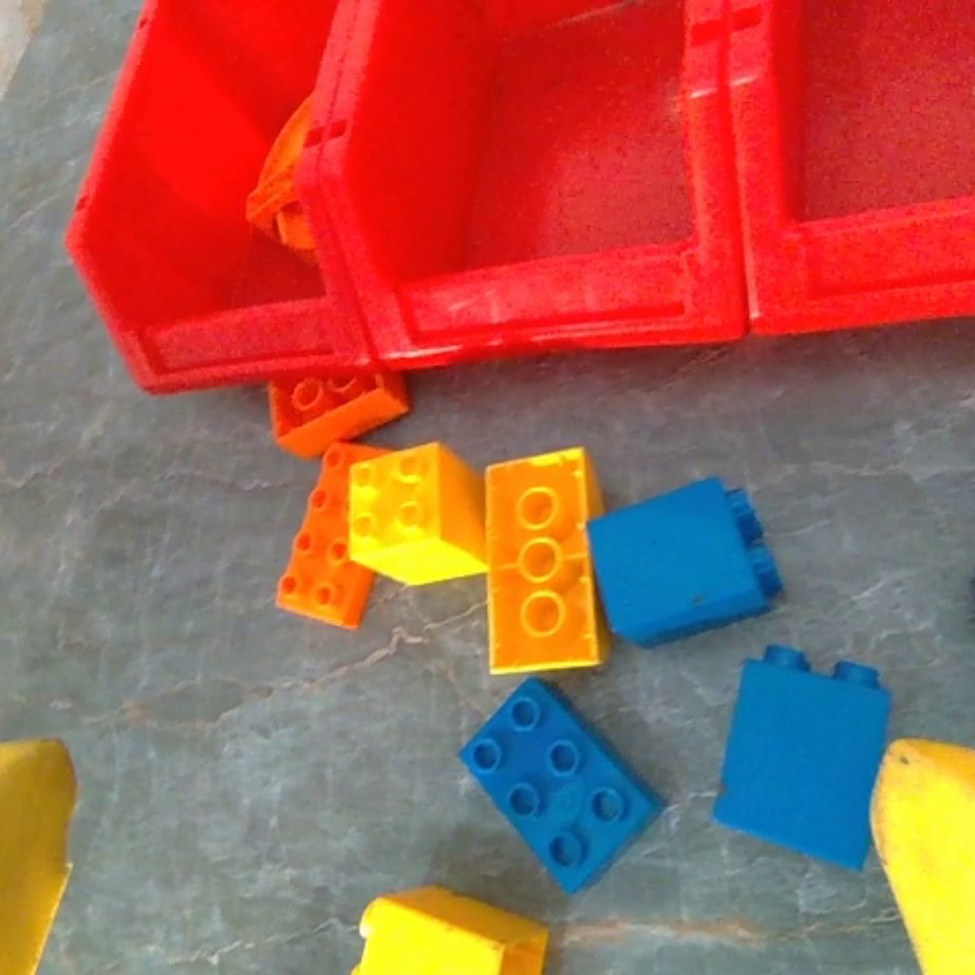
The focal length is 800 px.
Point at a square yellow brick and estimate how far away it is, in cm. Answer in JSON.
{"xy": [421, 933], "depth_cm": 20.2}
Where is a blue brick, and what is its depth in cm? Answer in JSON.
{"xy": [553, 776], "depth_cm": 21.2}
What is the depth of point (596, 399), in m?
0.266
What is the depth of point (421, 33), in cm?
27.9
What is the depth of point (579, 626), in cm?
22.4
